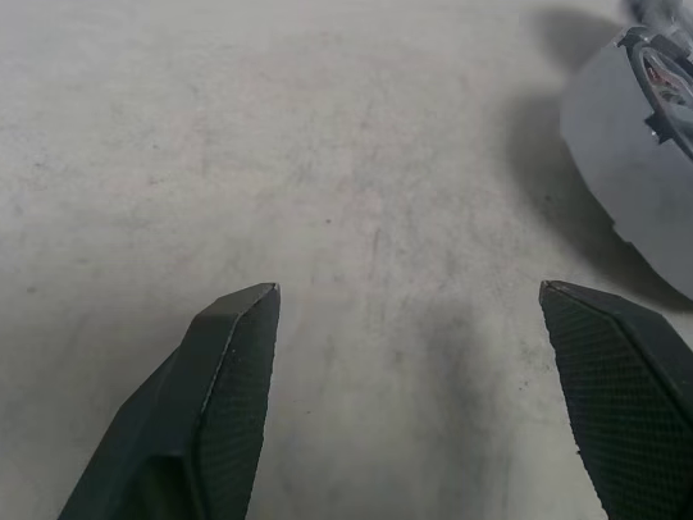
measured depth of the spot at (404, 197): 132 mm
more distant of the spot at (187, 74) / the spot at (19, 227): the spot at (187, 74)
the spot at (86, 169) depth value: 114 mm
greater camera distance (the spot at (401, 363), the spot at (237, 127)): the spot at (237, 127)
